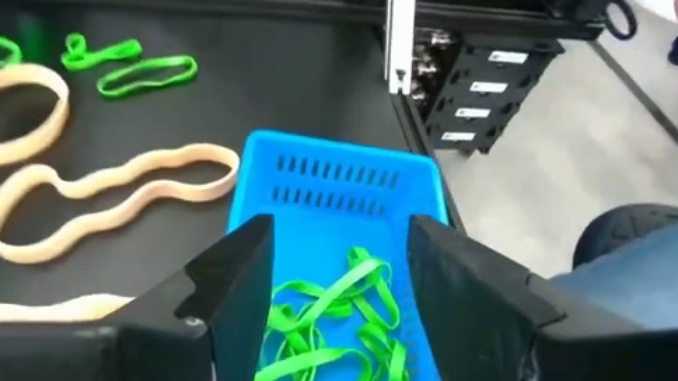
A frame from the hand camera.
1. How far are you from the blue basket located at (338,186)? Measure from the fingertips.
About 177 mm from the blue basket located at (338,186).
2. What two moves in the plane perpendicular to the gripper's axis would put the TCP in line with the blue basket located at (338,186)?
To line the gripper up with the blue basket located at (338,186) in its own frame, it should move 13 mm to the right and 59 mm down.
